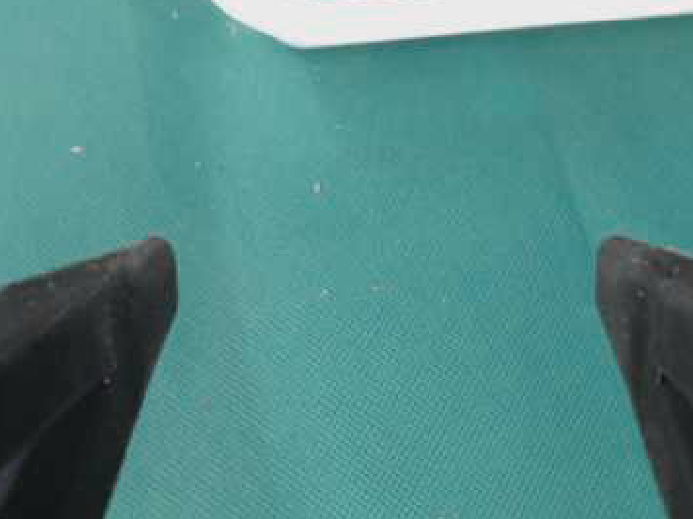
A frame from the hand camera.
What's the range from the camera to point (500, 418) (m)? About 0.29 m
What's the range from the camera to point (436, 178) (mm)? About 320 mm
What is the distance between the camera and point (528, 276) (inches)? About 12 in
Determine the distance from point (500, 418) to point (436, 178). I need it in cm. About 6 cm
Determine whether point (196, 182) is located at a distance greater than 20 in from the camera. No
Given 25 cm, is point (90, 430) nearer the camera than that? Yes
